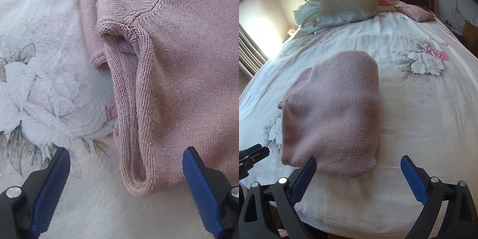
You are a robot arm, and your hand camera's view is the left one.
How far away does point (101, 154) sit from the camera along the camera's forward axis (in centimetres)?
19.4

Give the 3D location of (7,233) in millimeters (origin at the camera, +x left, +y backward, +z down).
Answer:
(36, -55, 38)

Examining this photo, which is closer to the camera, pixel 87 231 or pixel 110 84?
pixel 87 231

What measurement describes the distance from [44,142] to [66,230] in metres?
0.081

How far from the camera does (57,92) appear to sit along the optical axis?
0.204 meters

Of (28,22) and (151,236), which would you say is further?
(28,22)

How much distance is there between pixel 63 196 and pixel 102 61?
140 mm

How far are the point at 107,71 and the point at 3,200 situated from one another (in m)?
0.177

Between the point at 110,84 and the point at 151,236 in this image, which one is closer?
the point at 151,236

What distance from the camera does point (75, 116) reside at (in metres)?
0.200

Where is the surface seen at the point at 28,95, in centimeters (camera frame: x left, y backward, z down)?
(8.9, -19.5, -2.2)

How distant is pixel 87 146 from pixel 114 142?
26 mm

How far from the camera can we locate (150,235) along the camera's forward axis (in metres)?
0.182

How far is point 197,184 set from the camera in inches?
3.46

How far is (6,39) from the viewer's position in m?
0.204

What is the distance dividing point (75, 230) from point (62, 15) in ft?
0.777

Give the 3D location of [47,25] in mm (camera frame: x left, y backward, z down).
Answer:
(87, -225, -110)

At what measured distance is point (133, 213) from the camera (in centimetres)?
18.3

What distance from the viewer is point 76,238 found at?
0.539ft

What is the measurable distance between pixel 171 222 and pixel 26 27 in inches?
10.46

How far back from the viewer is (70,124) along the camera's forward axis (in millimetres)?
196
